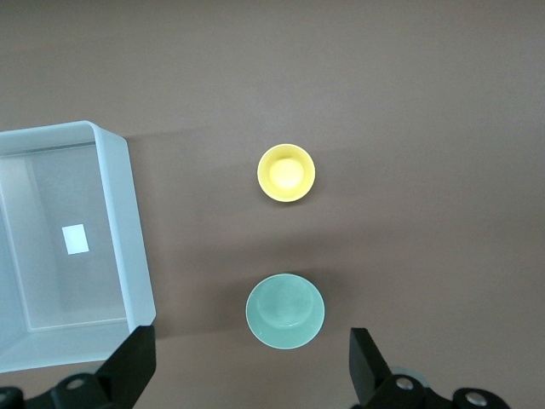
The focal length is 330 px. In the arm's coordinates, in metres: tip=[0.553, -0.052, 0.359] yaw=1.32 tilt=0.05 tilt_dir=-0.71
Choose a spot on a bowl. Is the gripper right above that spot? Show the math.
Bowl: pixel (285, 311)
Where the gripper would land: (274, 216)
Offset right in the picture ~ 0.016 m
Offset up in the picture ~ -0.162 m
Picture right, in the arm's axes = (cos(yaw), sin(yaw)) = (cos(1.32), sin(1.32)) = (0.248, 0.969)
Picture up, in the arm's axes = (-sin(yaw), cos(yaw)) = (-0.969, 0.248)
Move = offset right * picture right + offset up * picture up = 0.016 * (0.248, 0.969) + (-0.162) * (-0.969, 0.248) = (0.161, -0.025) m
Target = tip + move = (0.553, -0.052) + (0.161, -0.025) = (0.714, -0.077) m
Distance to move = sqrt(0.161**2 + (-0.025)**2) = 0.163 m
Lined up (within 0.02 m)? 0.163 >= 0.02, so no
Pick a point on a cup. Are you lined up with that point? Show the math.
Cup: pixel (286, 173)
Where the gripper would land: (274, 216)
Offset right in the picture ~ 0.021 m
Offset up in the picture ~ 0.068 m
Picture right, in the arm's axes = (cos(yaw), sin(yaw)) = (cos(1.32), sin(1.32)) = (0.248, 0.969)
Picture up, in the arm's axes = (-sin(yaw), cos(yaw)) = (-0.969, 0.248)
Move = offset right * picture right + offset up * picture up = 0.021 * (0.248, 0.969) + 0.068 * (-0.969, 0.248) = (-0.061, 0.037) m
Target = tip + move = (0.553, -0.052) + (-0.061, 0.037) = (0.492, -0.015) m
Distance to move = sqrt((-0.061)**2 + 0.037**2) = 0.071 m
Lined up (within 0.02 m)? 0.071 >= 0.02, so no
